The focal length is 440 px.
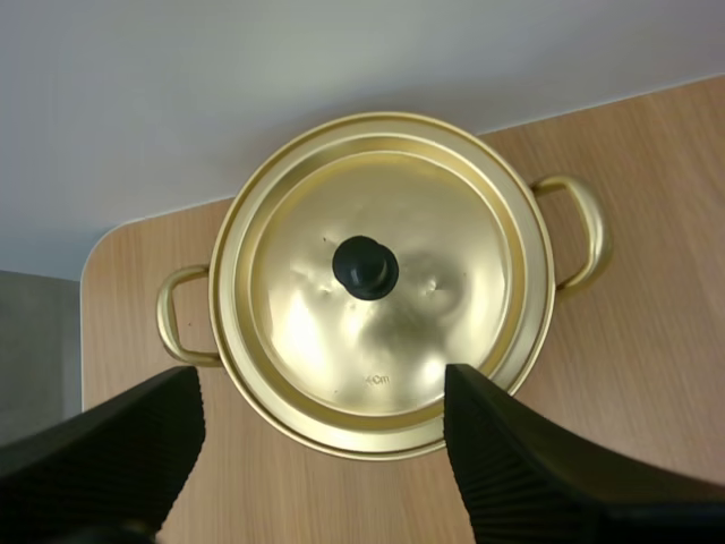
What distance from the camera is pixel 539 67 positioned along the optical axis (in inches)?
8.81

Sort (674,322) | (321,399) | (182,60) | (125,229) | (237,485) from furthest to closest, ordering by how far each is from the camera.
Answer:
(125,229)
(237,485)
(674,322)
(321,399)
(182,60)

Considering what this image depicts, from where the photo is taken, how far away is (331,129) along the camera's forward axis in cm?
23.4

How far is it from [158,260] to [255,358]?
0.531 feet

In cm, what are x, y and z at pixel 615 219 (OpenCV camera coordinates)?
(14.7, -3.1, 26.3)

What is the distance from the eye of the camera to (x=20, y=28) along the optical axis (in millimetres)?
149

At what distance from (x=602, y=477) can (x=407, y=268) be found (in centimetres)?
15.3

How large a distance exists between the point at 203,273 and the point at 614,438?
0.805 feet

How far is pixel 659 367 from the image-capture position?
245 mm

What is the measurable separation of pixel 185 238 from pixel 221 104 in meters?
0.149

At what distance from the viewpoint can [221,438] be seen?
29.8cm

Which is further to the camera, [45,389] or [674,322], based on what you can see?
[45,389]

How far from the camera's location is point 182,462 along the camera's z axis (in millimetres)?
103

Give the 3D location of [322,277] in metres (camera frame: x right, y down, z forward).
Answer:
(-0.024, 0.003, 0.216)

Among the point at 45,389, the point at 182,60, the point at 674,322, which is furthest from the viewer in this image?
the point at 45,389

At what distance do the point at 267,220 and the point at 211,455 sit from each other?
0.173 metres

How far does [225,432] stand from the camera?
0.297m

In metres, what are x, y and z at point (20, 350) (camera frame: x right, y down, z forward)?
(-0.737, 0.168, 0.919)

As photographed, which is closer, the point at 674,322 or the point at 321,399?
the point at 321,399

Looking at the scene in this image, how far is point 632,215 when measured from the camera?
26.1cm

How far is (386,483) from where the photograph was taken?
268 millimetres

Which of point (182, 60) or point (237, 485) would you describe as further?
point (237, 485)

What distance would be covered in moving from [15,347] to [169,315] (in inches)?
37.96
